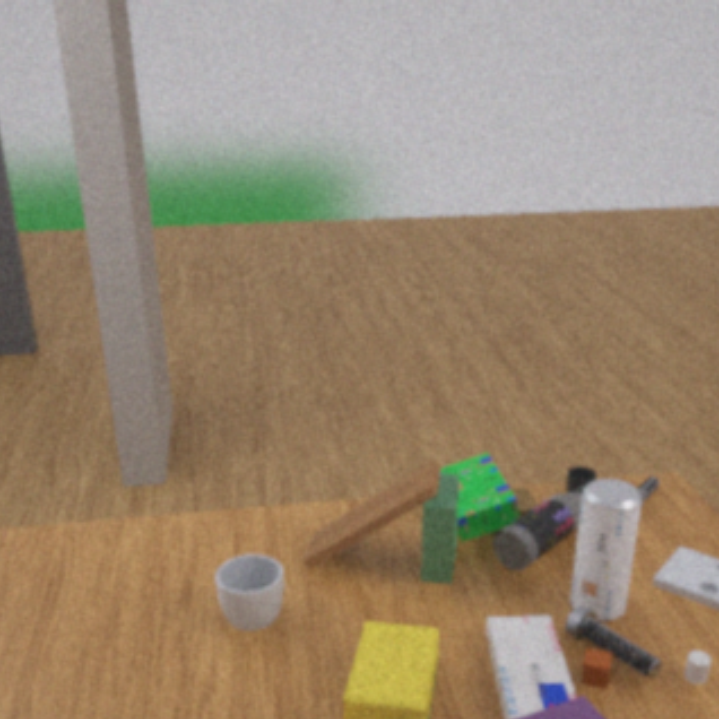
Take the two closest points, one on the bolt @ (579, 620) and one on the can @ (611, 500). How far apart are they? 0.01 m
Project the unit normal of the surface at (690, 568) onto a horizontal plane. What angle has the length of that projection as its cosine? 90°
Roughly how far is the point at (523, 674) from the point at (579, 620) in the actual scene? 0.09 m
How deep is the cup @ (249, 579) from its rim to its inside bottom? 0.04 m
